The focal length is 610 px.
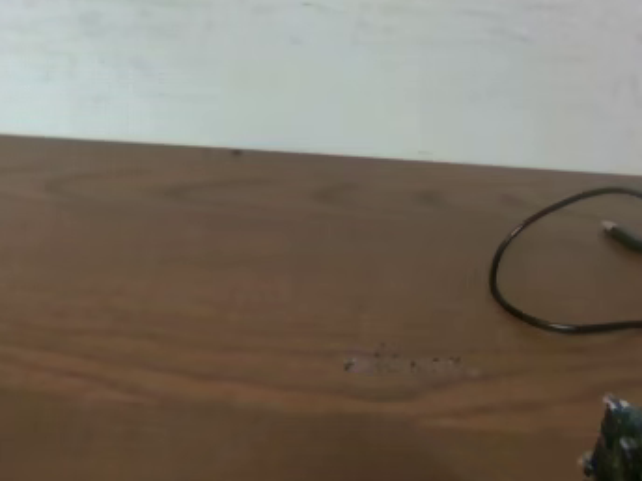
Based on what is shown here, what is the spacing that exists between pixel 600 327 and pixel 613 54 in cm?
29.4

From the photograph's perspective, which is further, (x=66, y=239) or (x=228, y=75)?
(x=228, y=75)

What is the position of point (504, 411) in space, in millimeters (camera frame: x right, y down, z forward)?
(100, 93, 335)

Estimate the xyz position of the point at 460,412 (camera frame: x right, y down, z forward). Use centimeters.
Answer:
(7.5, 9.4, 33.1)

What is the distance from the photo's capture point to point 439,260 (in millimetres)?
465

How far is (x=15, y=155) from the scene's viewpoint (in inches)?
22.39

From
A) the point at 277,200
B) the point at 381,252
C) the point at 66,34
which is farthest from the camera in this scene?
the point at 66,34

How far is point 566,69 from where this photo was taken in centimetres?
57.9

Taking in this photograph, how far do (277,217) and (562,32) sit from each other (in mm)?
309

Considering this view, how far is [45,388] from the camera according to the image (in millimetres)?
319

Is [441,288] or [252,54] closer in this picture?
[441,288]

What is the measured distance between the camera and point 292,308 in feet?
1.30

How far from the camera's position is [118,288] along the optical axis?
1.321 ft

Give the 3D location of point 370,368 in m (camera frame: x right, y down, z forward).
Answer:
(0.028, 0.075, 0.356)

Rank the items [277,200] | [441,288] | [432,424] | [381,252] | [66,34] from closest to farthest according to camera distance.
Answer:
[432,424] < [441,288] < [381,252] < [277,200] < [66,34]

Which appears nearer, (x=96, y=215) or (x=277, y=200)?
(x=96, y=215)

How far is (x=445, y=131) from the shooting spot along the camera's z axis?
60.9cm

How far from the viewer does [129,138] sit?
2.007 feet

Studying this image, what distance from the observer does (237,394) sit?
0.33m

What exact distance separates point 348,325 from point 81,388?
16.5 centimetres

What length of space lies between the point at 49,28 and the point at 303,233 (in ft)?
1.05

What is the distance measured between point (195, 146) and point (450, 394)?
15.15 inches

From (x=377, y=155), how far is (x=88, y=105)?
11.60 inches
